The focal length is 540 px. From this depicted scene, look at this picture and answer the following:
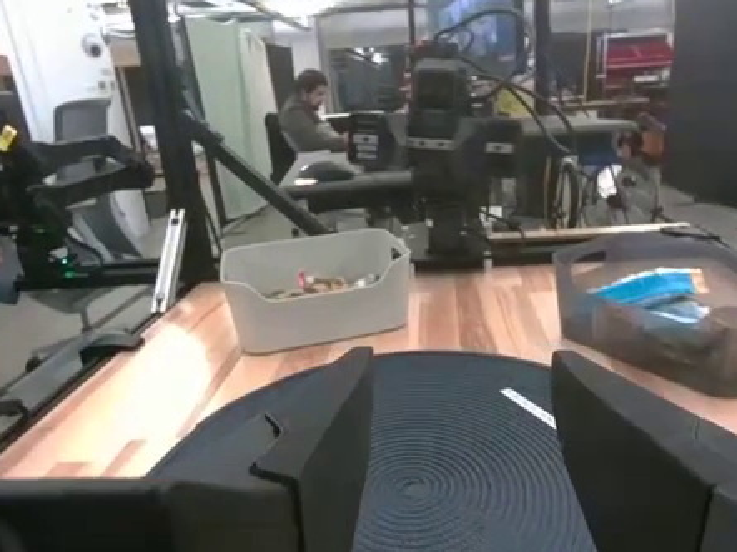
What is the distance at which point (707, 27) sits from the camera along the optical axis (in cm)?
399.4

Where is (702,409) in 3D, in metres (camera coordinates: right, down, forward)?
(0.256, 0.103, 0.391)

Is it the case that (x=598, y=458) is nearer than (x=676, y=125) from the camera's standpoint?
Yes

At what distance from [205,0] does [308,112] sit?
6.333 ft

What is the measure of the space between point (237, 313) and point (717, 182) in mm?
4686

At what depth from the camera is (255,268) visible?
0.647 m

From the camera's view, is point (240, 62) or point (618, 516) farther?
point (240, 62)

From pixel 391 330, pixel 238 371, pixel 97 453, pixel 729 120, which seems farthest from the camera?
pixel 729 120

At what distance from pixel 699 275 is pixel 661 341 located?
10.0 cm

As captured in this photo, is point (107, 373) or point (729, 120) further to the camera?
point (729, 120)

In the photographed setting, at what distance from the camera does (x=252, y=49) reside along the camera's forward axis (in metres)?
4.609

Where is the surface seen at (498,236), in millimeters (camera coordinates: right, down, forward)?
(201, -60, 818)

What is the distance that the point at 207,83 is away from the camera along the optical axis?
437.0 cm

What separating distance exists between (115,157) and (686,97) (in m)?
4.764

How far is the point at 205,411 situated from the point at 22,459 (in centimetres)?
13.4

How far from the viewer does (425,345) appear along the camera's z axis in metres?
0.543

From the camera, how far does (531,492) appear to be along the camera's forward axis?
33.1cm

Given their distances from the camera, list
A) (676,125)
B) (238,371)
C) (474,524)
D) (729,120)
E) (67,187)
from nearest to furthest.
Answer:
(474,524)
(238,371)
(67,187)
(729,120)
(676,125)

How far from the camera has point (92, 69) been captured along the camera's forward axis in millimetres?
4176

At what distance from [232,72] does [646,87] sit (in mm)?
3586

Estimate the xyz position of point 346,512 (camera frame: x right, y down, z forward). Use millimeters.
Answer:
(-3, 36, 81)

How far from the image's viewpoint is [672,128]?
453.9 centimetres

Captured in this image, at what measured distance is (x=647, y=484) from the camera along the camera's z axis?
0.221 ft
